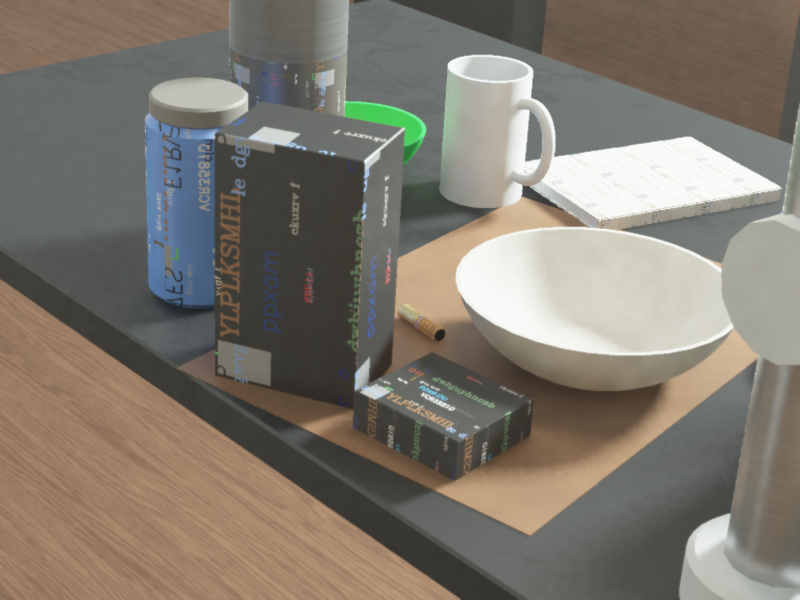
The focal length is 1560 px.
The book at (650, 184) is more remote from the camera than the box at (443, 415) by 39.2 centimetres.
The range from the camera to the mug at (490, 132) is 127.1 centimetres.
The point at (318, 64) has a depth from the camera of 113.4 centimetres.
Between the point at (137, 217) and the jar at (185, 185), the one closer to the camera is the jar at (185, 185).
